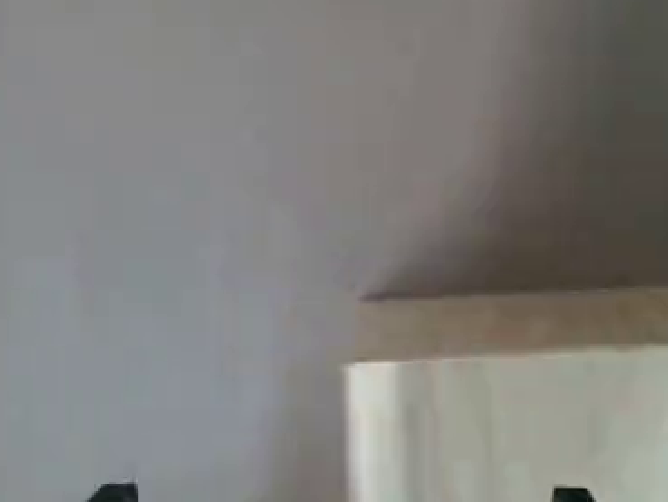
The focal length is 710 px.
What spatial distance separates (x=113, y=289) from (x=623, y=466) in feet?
1.271

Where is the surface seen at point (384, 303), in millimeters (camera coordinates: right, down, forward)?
(39, 40, 526)

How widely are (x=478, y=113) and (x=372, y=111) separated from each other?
81mm

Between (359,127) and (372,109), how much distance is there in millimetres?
17

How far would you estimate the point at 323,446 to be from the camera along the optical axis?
0.553 metres

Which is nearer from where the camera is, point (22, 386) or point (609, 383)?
point (609, 383)

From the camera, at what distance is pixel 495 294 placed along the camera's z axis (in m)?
0.536

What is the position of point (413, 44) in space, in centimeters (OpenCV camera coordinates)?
(6.0, -15.5, 52.8)

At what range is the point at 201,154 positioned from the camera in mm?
544

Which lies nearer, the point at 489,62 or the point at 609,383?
the point at 609,383

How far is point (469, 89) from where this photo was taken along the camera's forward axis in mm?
528

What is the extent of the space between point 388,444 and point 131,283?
0.287 m

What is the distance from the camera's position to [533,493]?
1.124 ft

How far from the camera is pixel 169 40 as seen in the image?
53.9 cm

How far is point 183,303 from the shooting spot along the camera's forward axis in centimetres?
55.1

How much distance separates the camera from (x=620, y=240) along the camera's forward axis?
20.85 inches

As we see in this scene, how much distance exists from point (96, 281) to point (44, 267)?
0.041 meters

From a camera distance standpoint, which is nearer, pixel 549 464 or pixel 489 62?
pixel 549 464

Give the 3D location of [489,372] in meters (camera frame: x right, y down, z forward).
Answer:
(0.077, 0.060, 0.340)

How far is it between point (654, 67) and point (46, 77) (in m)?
0.460

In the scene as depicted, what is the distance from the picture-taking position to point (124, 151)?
54.7cm
